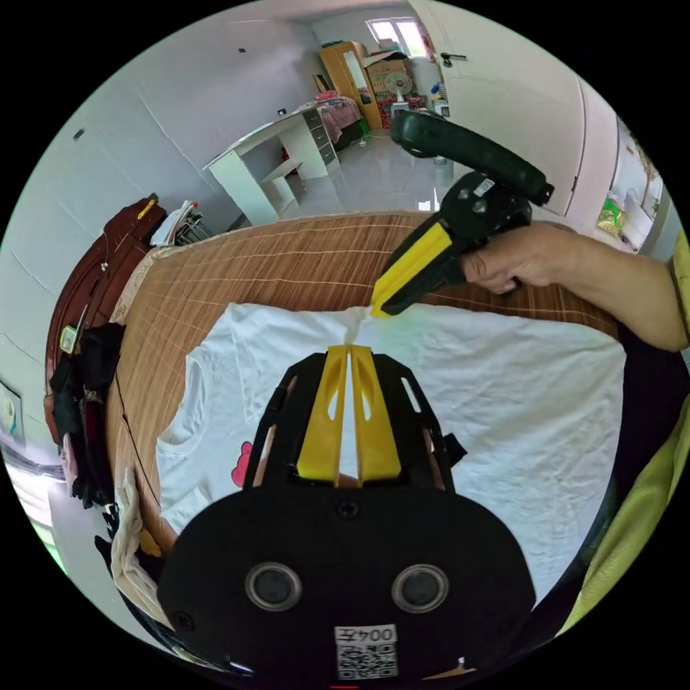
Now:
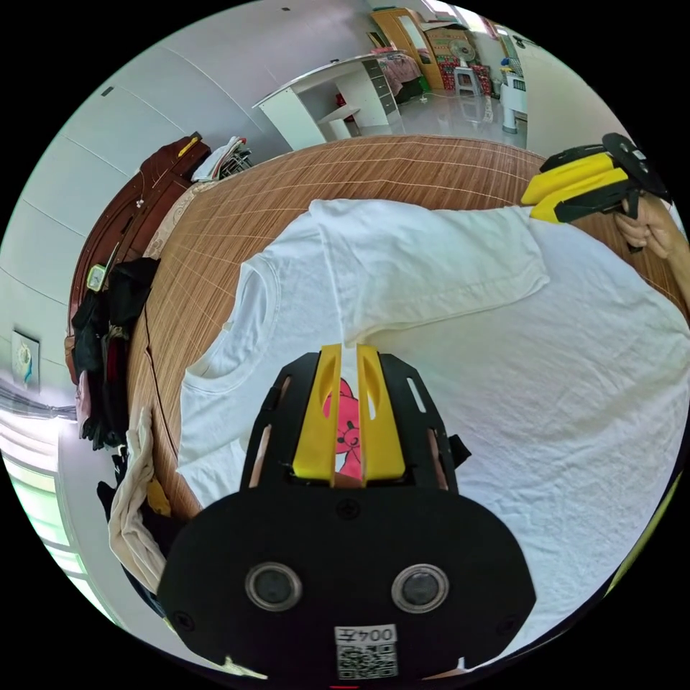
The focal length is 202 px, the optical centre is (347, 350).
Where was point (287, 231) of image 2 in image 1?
[214, 329]
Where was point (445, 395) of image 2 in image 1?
hidden
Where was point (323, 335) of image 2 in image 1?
[237, 415]
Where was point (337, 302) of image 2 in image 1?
[242, 390]
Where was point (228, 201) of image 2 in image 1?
[178, 281]
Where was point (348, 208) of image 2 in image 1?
[248, 313]
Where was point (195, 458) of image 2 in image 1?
[172, 504]
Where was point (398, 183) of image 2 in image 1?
[286, 282]
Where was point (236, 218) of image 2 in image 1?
[183, 303]
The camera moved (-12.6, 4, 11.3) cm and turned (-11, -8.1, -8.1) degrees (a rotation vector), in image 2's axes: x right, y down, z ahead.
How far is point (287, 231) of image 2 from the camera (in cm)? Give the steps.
Match in image 1: (214, 329)
Lens distortion: too large to triangulate
Estimated depth: about 30.9 cm
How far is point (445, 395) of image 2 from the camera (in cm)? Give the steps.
Match in image 1: hidden, so can't triangulate
Estimated depth: about 16.8 cm
